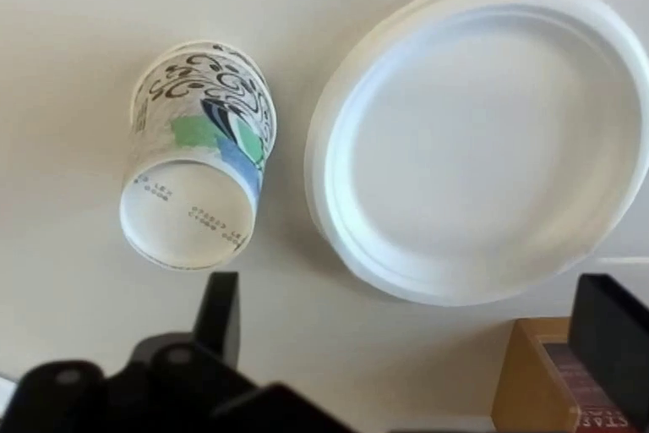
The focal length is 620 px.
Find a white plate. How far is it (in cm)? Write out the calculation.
Pixel: (487, 140)
Edges: (318, 228), (645, 49)
Span in pixels = √((645 − 318)² + (228 − 49)²) = 373 px
True span ≈ 22.5 cm
Distance = focal length × true span / span in pixels = 620 × 22.5 / 373 = 37.4 cm
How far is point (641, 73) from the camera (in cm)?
37.4
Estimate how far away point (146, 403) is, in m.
0.11
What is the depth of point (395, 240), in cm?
44.3
